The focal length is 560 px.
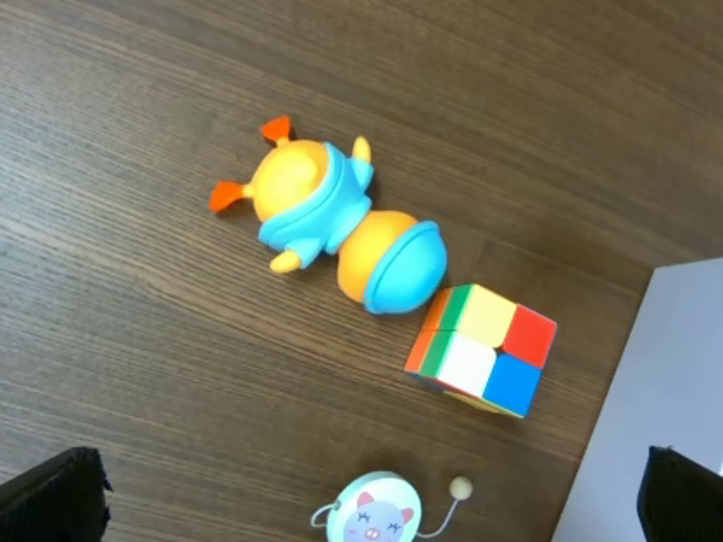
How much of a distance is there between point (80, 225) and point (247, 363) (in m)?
0.106

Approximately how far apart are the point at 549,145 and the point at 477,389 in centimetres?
16.8

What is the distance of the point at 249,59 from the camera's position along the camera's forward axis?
0.305 metres

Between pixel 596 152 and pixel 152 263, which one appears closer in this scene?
pixel 152 263

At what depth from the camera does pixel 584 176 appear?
0.346m

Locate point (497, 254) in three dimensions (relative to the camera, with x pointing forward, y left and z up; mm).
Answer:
(325, -80, 10)

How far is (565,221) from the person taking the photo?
339mm

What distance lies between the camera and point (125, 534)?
10.38 inches

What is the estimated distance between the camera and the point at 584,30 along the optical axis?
0.359m

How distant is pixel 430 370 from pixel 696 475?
0.618ft

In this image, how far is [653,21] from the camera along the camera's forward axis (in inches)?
14.69

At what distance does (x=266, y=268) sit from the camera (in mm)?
294

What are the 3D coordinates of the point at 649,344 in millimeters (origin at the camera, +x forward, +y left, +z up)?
(321, -168, -43)

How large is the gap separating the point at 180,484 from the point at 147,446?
24 mm

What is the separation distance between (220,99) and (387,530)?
238mm

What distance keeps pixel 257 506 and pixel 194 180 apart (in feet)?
0.551

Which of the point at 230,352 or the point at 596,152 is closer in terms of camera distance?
the point at 230,352

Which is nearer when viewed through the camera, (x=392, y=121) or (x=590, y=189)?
(x=392, y=121)

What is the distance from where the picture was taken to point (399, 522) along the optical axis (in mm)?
280

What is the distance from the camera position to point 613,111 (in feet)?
1.171

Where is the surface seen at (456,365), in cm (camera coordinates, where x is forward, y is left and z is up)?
(25.9, -4.4, -4.4)

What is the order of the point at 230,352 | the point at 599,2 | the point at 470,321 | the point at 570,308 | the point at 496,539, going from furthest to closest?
the point at 599,2 → the point at 570,308 → the point at 496,539 → the point at 230,352 → the point at 470,321

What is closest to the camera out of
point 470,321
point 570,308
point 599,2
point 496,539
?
point 470,321
